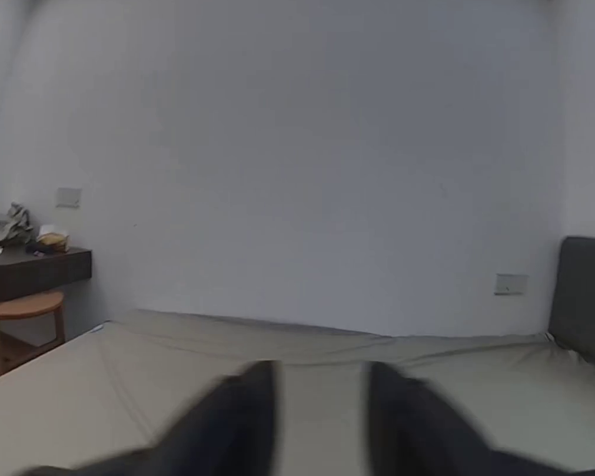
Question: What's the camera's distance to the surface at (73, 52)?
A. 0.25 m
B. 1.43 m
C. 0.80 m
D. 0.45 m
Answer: B. 1.43 m

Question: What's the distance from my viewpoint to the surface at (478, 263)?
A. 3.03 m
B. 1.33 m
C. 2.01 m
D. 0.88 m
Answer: B. 1.33 m

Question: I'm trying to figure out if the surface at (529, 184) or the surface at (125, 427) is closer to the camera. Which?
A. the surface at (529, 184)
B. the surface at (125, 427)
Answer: B. the surface at (125, 427)

